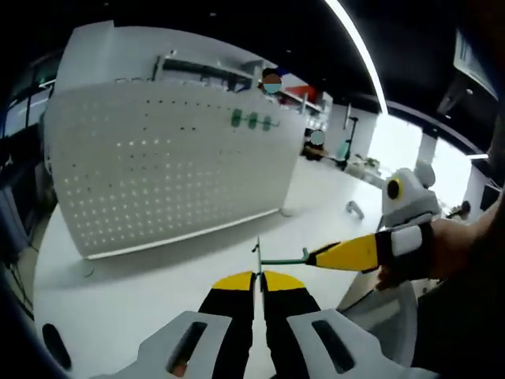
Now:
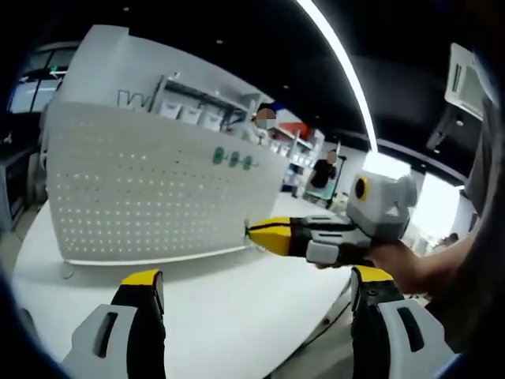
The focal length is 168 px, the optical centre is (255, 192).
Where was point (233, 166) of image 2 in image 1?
[253, 128]
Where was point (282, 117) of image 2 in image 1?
[287, 81]
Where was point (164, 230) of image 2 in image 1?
[186, 204]
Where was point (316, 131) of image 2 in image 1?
[324, 93]
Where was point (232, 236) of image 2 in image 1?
[258, 201]
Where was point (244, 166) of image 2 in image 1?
[264, 126]
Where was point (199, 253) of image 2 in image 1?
[224, 223]
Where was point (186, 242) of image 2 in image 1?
[211, 213]
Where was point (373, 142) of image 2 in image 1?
[383, 105]
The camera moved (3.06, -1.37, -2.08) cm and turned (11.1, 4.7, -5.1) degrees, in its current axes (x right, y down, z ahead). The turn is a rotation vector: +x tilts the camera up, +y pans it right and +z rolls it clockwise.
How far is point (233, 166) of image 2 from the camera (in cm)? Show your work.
In image 1: (253, 128)
Lens distortion: small
Corrected for the turn = (253, 128) rotated by (-11.1, -4.7, 5.1) degrees = (244, 162)
Shift in x = 244 − 233 = 11 px
Pixels from centre = 244 − 255 = -11 px
Depth = (focal length × move right − pixels from centre × move ahead) ÷ shift = (168 × 3.06 − (-11) × (-2.08)) ÷ 11 = (514.08 − 22.88) ÷ 11 = 491.2 ÷ 11 = 44.7 cm
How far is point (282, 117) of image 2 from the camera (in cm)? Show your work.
In image 1: (287, 81)
Lens distortion: too large to triangulate
Depth by eye ≈ 403.3 cm
